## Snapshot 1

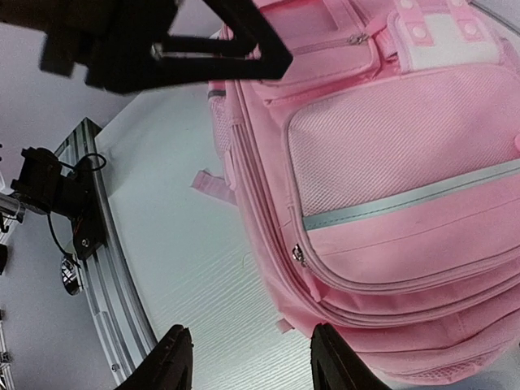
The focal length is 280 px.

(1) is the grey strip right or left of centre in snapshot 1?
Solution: right
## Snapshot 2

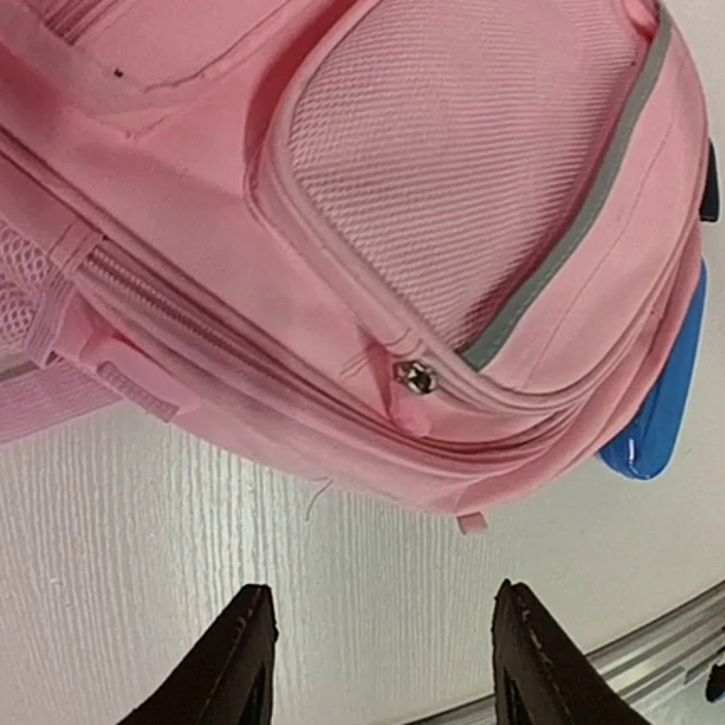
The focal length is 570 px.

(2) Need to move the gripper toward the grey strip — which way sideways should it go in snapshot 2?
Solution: right
